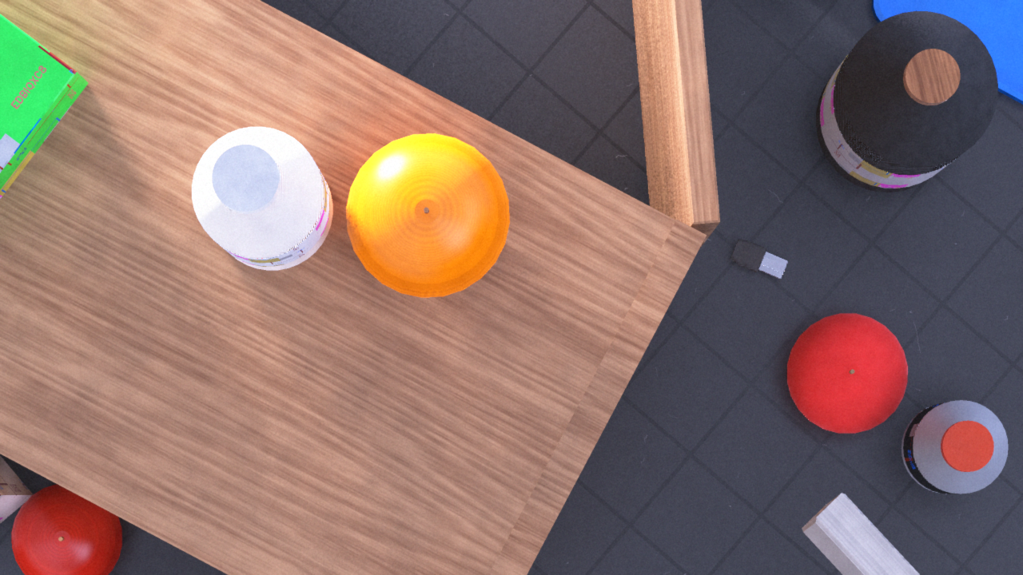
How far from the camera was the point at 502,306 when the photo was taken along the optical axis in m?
2.296

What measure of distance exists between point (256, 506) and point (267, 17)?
0.241m

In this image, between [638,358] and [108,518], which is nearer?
[638,358]

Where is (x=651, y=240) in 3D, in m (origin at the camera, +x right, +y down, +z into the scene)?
(0.069, -0.023, 2.297)

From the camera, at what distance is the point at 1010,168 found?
9.420 ft

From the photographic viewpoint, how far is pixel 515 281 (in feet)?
7.533

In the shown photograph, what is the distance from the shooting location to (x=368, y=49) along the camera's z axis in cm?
287.4

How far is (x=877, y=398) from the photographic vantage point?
2803 mm

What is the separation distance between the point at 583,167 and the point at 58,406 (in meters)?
0.650

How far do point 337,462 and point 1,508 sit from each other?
51.9 cm

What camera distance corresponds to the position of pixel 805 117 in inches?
113.10

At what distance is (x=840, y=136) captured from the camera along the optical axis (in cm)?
272.8

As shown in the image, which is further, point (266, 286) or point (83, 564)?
point (83, 564)

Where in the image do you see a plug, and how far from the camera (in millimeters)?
(758, 259), 2857 millimeters

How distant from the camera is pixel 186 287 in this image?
90.39 inches

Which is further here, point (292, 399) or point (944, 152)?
point (944, 152)

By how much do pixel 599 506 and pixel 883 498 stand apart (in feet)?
0.570

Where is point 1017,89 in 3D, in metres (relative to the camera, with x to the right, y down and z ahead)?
(0.311, -0.122, 2.870)
